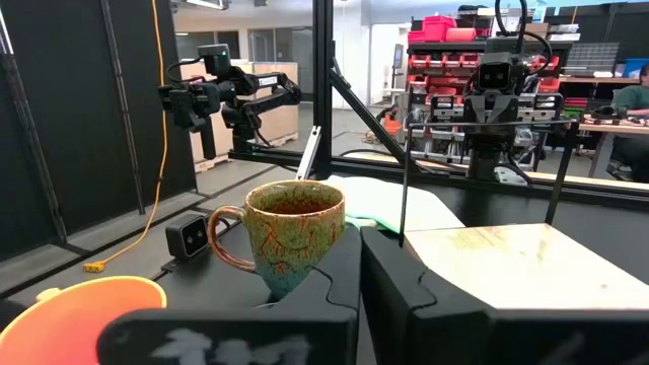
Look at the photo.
1. Tell me whether the orange mug seen at (51,336) sits left of the fingers.
Yes
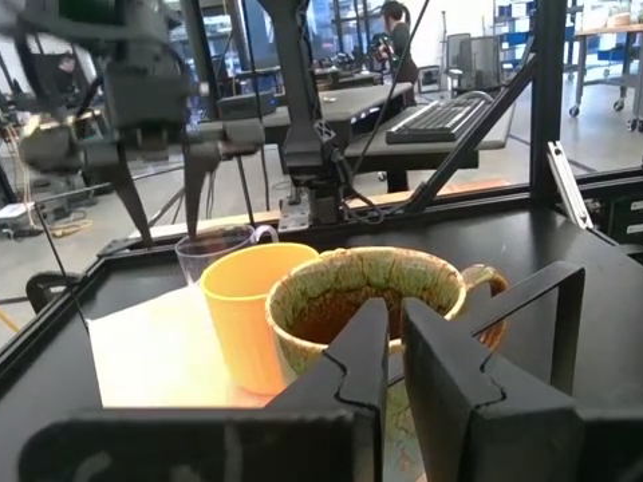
2. Tell me whether the handle seen at (480,275) sits left of the fingers.
No
